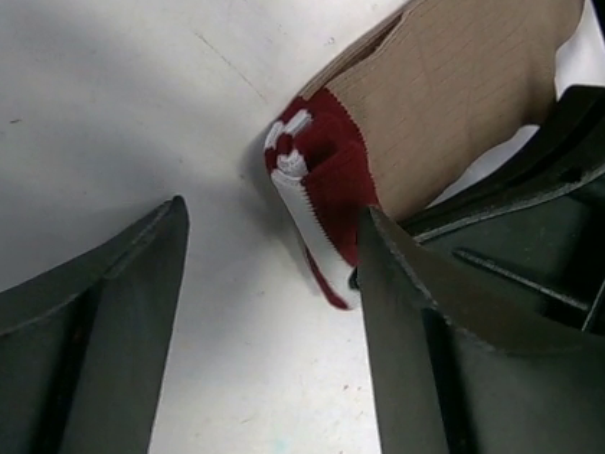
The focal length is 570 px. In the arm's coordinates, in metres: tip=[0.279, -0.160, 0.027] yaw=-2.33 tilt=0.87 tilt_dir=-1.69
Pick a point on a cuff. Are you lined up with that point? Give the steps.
Cuff: at (323, 166)
Spot straight below the gripper: (227, 191)
Gap right in the image ≈ 0.016 m
Gap up in the image ≈ 0.011 m
Image right, in the arm's axes = (cos(yaw), sin(yaw)) = (cos(-2.33), sin(-2.33)) = (-0.688, -0.725)
Image up, in the arm's axes = (-sin(yaw), cos(yaw)) = (0.725, -0.688)
Move = gap right · image right + gap up · image up = 0.016 · (-0.688, -0.725) + 0.011 · (0.725, -0.688) = (-0.003, -0.019) m
Goal = tip + move = (0.279, -0.160) + (-0.003, -0.019) = (0.276, -0.179) m
Distance to move = √((-0.003)² + (-0.019)²) = 0.019 m
Lined up (within 0.02 m)? 0.019 < 0.02, so yes
